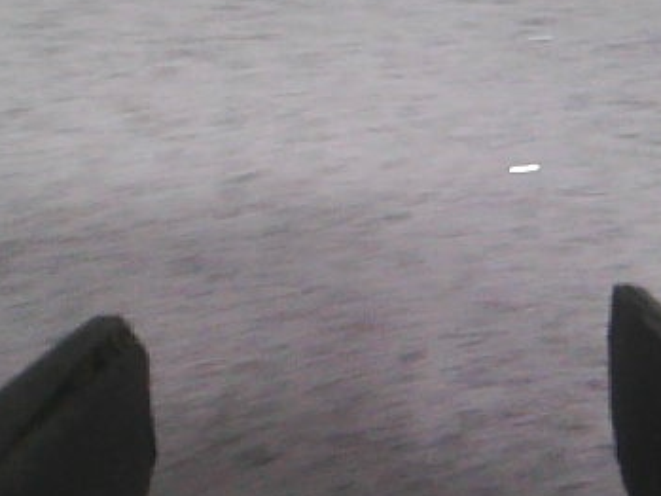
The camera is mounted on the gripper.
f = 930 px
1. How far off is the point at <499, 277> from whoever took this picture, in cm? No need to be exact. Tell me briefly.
In this image, the depth of the point at <499, 277> is roughly 23 centimetres.
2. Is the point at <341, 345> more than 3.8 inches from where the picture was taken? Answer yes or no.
yes
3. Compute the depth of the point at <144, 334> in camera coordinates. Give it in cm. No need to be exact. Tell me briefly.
Seen from the camera, the point at <144, 334> lies at a depth of 21 centimetres.
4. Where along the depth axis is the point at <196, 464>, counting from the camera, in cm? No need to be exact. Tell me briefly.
The point at <196, 464> has a depth from the camera of 21 centimetres.
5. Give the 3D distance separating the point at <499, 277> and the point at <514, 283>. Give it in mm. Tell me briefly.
From the point at <499, 277> to the point at <514, 283> it is 4 millimetres.
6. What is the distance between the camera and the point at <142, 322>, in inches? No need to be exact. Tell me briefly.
The point at <142, 322> sits 8 inches from the camera.
